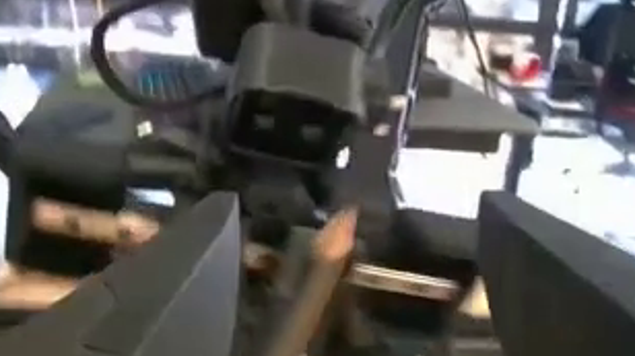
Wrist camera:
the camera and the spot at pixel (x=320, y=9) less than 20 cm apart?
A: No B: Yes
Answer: A
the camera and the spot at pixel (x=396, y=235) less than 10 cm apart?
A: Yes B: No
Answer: B
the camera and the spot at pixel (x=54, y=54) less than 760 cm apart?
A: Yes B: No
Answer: A
